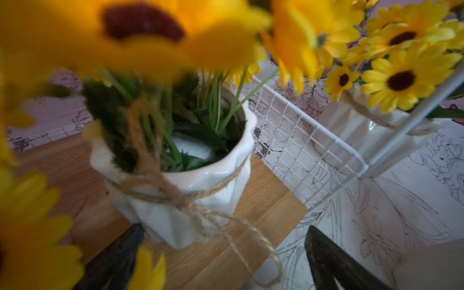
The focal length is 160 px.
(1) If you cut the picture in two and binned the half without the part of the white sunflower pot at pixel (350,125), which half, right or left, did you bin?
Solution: Left
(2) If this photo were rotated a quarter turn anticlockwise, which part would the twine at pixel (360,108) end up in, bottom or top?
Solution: Top
